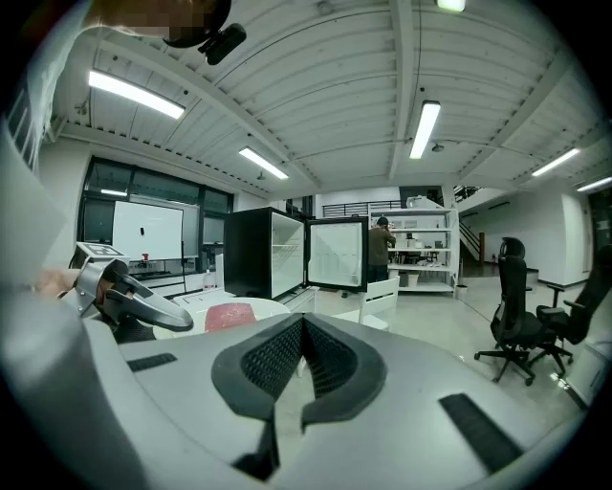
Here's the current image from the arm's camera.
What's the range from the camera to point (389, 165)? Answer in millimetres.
2735 mm.
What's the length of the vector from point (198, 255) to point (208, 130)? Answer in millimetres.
3032 mm.
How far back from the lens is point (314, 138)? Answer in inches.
88.2 in.
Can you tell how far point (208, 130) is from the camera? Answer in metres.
1.809 m.
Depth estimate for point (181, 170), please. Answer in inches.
101.5 in.
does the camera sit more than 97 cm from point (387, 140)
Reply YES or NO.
YES.
